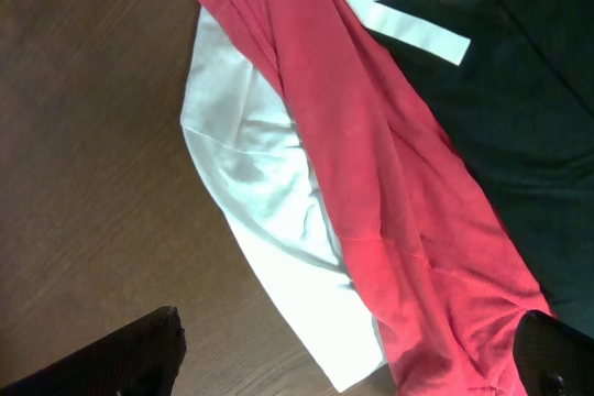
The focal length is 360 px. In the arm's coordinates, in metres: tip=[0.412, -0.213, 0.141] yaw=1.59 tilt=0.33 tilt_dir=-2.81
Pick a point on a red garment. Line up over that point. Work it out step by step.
Red garment: pixel (446, 285)
Where the gripper would land: (371, 228)
Gap right in the picture ≈ 0.047 m
Gap up in the picture ≈ -0.036 m
Picture right, in the arm's axes = (cos(yaw), sin(yaw)) = (cos(1.59), sin(1.59)) = (-0.019, 1.000)
Picture up, in the arm's axes = (-sin(yaw), cos(yaw)) = (-1.000, -0.019)
Move = gap right × picture right + gap up × picture up = 0.047 × (-0.019, 1.000) + (-0.036) × (-1.000, -0.019) = (0.035, 0.048) m
Goal = tip + move = (0.412, -0.213) + (0.035, 0.048) = (0.447, -0.165) m
Distance to move = √(0.035² + 0.048²) = 0.059 m
Lined up to begin with (within 0.02 m)? 0.059 ≥ 0.02, so no
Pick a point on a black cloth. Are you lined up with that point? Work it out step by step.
Black cloth: pixel (565, 106)
Where the gripper would land: (371, 228)
Gap right in the picture ≈ 0.108 m
Gap up in the picture ≈ 0.073 m
Picture right, in the arm's axes = (cos(yaw), sin(yaw)) = (cos(1.59), sin(1.59)) = (-0.019, 1.000)
Picture up, in the arm's axes = (-sin(yaw), cos(yaw)) = (-1.000, -0.019)
Move = gap right × picture right + gap up × picture up = 0.108 × (-0.019, 1.000) + 0.073 × (-1.000, -0.019) = (-0.075, 0.107) m
Goal = tip + move = (0.412, -0.213) + (-0.075, 0.107) = (0.337, -0.106) m
Distance to move = √((-0.075)² + 0.107²) = 0.131 m
Lined up (within 0.02 m)? 0.131 ≥ 0.02, so no
